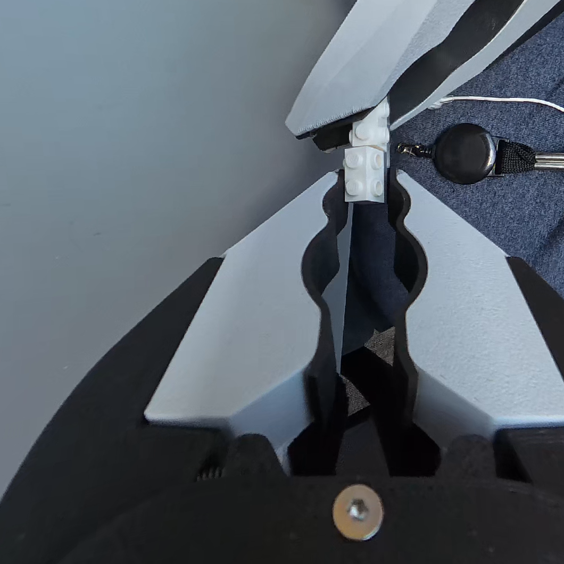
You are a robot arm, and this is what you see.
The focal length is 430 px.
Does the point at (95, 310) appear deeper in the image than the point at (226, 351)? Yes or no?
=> Yes
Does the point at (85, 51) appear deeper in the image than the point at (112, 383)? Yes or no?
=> Yes
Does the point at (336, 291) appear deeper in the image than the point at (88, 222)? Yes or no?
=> Yes
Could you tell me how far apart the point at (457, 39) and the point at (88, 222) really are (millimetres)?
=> 136 millimetres
